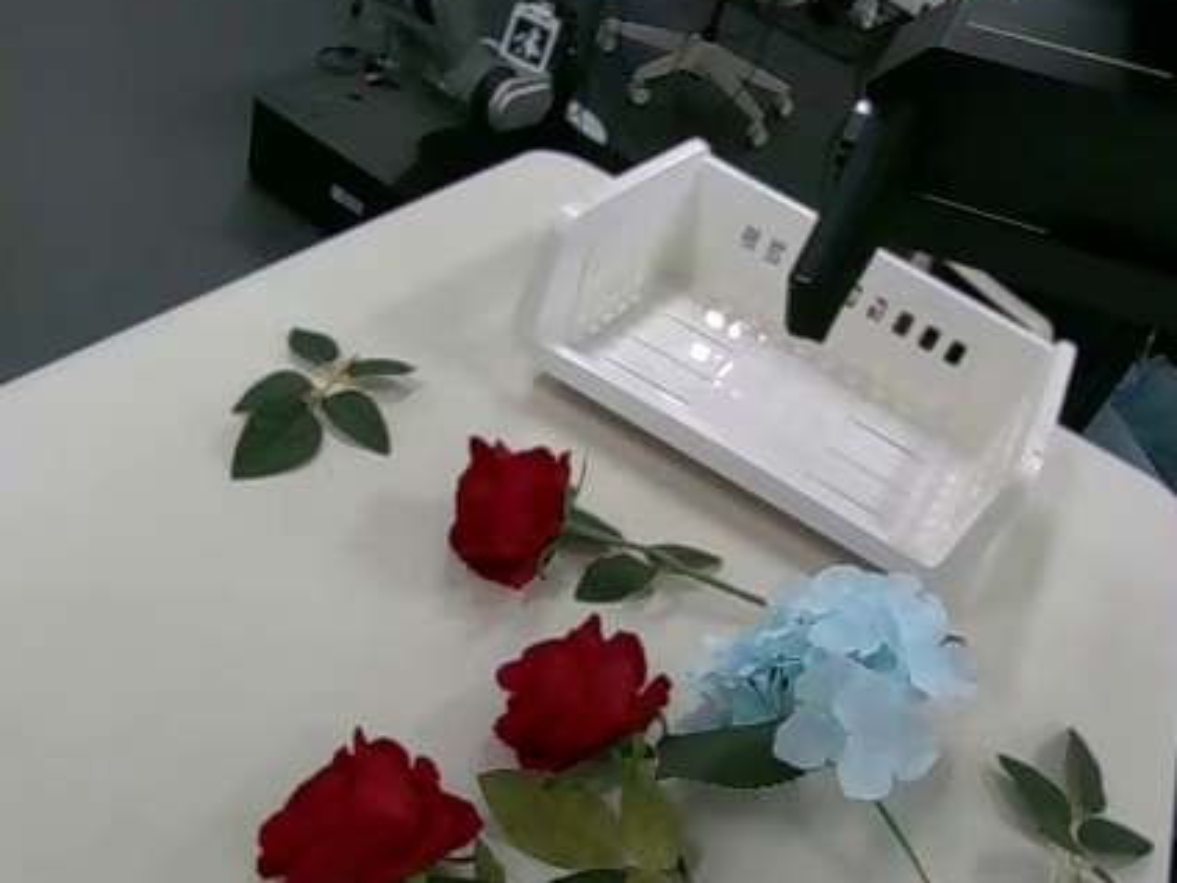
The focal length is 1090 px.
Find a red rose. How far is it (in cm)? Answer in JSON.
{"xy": [353, 837], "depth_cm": 42.3}
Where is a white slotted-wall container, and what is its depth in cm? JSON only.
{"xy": [923, 423], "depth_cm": 92.2}
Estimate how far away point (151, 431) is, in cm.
62.7
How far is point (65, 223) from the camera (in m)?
2.008
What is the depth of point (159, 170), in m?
2.222
